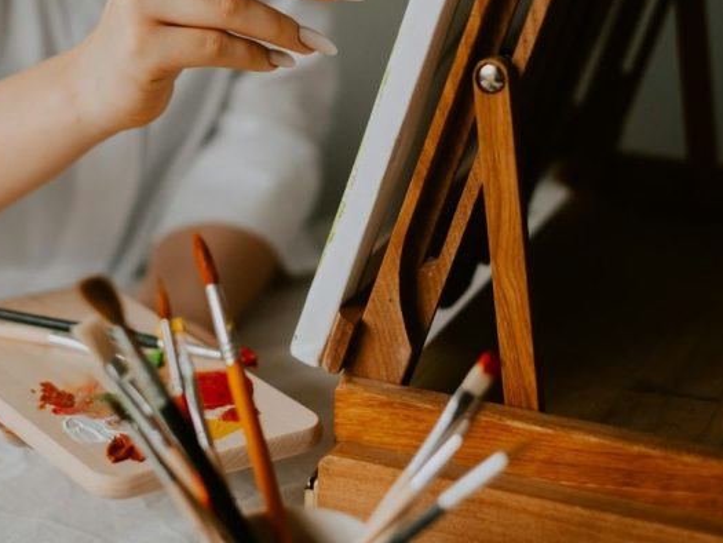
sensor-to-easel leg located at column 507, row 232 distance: 79.7 centimetres
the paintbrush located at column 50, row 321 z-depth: 98.6 centimetres
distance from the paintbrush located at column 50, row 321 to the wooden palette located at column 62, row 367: 4.4 centimetres
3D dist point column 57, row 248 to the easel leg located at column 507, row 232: 60.9 centimetres
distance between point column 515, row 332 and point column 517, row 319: 0.9 centimetres
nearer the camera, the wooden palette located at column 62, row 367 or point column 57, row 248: The wooden palette located at column 62, row 367
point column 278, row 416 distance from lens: 89.8 centimetres
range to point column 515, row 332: 81.0 centimetres
